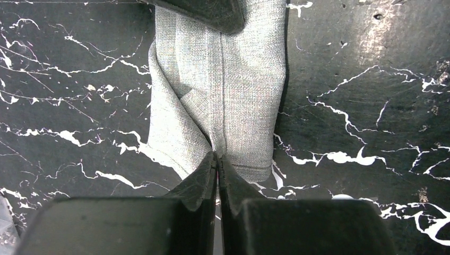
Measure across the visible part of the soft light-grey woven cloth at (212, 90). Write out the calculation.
Physical size ≈ 8.9 cm
Opposite edges: (151, 90), (281, 91)
Size in the image = √((281 − 151)² + (91 − 90)²) = 130 px
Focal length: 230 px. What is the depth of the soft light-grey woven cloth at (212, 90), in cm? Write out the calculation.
Depth = focal length × physical size ÷ size in the image = 230 × 8.9 ÷ 130 = 15.7 cm
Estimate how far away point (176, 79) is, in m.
0.164
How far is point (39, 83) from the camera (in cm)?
23.0
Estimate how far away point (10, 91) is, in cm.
24.8
